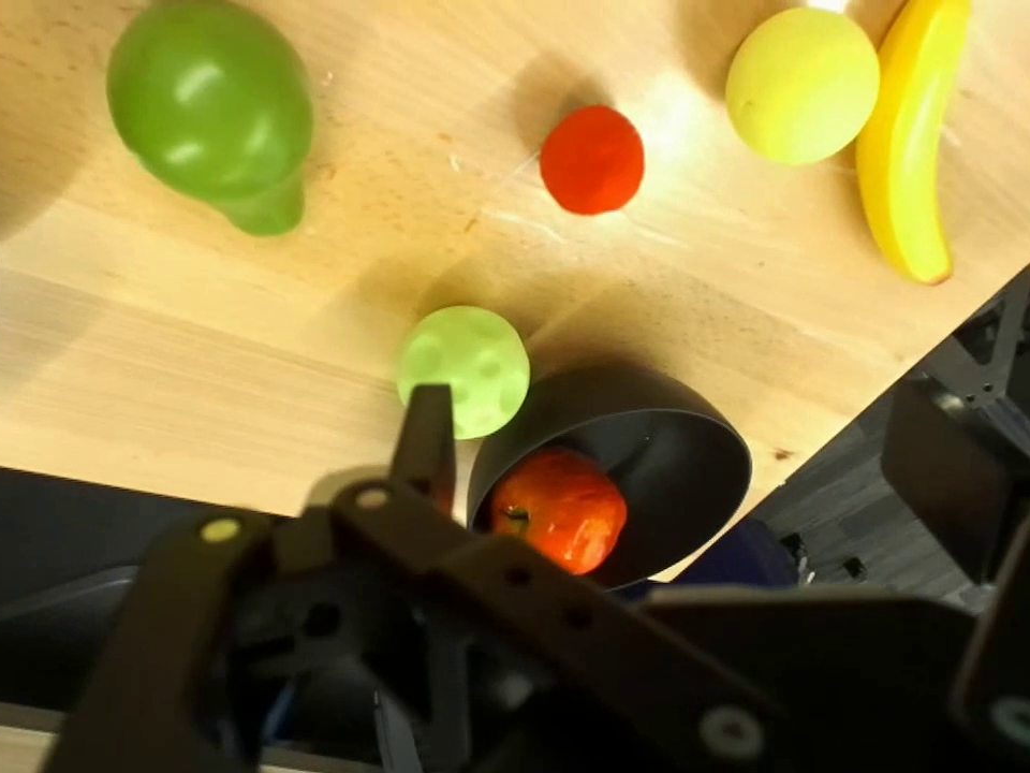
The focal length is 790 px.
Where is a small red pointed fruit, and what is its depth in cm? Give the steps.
Pixel: (593, 160)
Edges: (556, 200), (631, 125)
Size in pixels = √((631 − 556)² + (200 − 125)²) = 106 px
Real size ≈ 4.3 cm
Distance = focal length × real size / size in pixels = 790 × 4.3 / 106 = 32.0 cm
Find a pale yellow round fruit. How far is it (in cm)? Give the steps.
Pixel: (802, 86)
Edges: (727, 73), (875, 99)
Size in pixels = √((875 − 727)² + (99 − 73)²) = 150 px
Real size ≈ 6.0 cm
Distance = focal length × real size / size in pixels = 790 × 6.0 / 150 = 31.6 cm
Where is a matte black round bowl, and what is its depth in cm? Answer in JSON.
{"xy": [616, 388], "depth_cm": 41.3}
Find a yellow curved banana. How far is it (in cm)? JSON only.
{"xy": [905, 141], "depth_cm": 35.9}
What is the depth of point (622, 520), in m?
0.482
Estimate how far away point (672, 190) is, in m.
0.385
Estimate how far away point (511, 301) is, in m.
0.408
